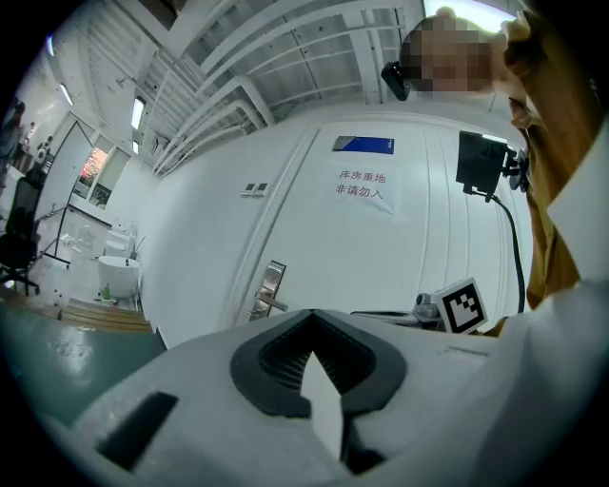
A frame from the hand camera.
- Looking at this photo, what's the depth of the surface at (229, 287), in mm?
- about 610 mm
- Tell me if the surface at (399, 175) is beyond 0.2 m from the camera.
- yes
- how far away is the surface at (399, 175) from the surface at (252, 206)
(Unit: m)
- about 0.710 m
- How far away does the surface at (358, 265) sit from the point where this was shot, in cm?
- about 43.3 cm
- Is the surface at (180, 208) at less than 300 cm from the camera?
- yes
